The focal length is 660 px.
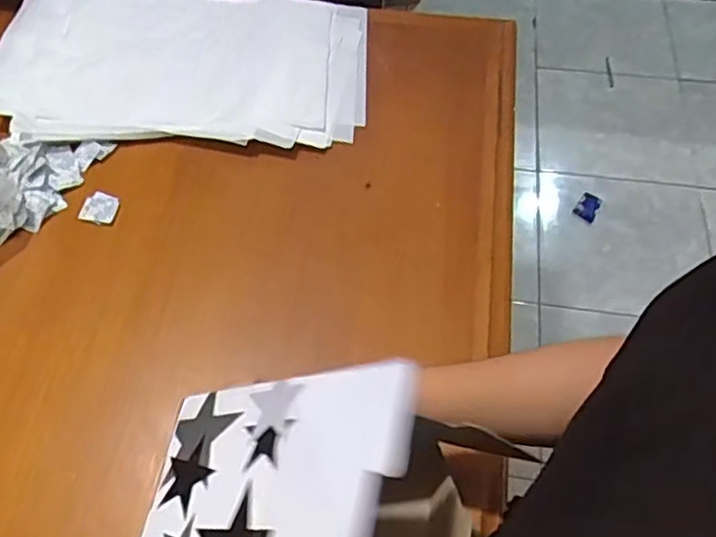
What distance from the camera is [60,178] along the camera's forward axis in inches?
28.60

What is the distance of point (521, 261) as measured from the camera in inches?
58.29

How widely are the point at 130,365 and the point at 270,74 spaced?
365mm

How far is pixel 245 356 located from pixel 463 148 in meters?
0.363

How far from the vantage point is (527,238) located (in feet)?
4.899

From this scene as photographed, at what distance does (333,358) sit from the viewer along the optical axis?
2.091 ft

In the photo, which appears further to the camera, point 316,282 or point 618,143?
point 618,143

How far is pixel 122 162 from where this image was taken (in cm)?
73.7

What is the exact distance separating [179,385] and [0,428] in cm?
16.4

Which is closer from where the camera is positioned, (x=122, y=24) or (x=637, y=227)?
(x=122, y=24)

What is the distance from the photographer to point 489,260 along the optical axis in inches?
28.60

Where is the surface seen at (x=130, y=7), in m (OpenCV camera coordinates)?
(-0.289, -0.331, 0.827)

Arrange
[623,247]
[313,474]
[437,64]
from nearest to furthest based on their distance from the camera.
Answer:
1. [313,474]
2. [437,64]
3. [623,247]

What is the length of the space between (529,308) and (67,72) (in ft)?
3.448

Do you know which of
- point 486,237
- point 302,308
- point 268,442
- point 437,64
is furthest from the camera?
point 437,64

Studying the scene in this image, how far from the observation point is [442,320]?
2.231 feet

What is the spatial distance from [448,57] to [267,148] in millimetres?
257

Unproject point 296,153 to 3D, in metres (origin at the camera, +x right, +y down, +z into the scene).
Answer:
(-0.069, -0.130, 0.739)

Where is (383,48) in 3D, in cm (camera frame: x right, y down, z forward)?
(3.2, -27.5, 82.6)

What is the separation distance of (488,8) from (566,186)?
2.518ft

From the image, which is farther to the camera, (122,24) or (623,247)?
(623,247)

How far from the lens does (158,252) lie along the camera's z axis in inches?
26.86

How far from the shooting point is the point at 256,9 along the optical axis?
2.685 feet
